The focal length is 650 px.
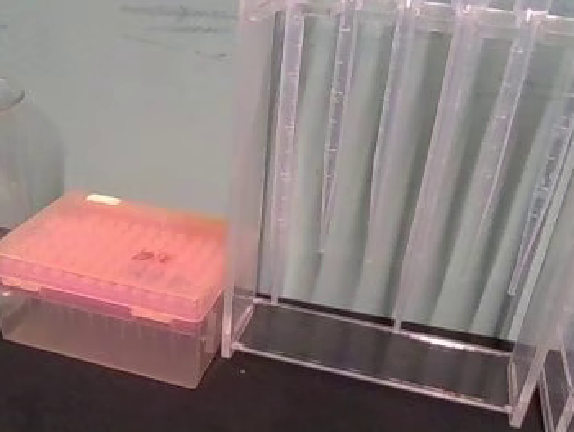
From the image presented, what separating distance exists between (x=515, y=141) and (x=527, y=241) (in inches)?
2.17

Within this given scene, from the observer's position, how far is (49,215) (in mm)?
351

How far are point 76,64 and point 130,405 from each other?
19.1cm

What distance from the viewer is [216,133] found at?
36.2cm

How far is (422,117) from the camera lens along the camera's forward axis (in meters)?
0.329

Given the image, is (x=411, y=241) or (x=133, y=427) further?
(x=411, y=241)

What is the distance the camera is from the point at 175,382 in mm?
314

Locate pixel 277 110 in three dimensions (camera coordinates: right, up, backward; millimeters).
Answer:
(-5, 55, -342)

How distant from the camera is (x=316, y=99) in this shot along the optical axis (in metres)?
0.338

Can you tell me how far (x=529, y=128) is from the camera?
0.319 meters

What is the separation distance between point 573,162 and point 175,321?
20.5 cm

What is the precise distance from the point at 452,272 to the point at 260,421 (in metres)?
0.139

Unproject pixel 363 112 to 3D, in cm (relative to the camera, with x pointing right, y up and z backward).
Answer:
(3.9, 5.3, -33.6)

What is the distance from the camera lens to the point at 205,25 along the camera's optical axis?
1.108 feet

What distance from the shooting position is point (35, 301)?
1.034ft

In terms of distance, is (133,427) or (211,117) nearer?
(133,427)

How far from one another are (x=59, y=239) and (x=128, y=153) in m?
0.073

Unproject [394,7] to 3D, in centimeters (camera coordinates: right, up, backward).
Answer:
(4.6, 8.9, -28.3)

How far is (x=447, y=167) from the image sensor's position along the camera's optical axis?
1.107ft

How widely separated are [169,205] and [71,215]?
0.058 metres
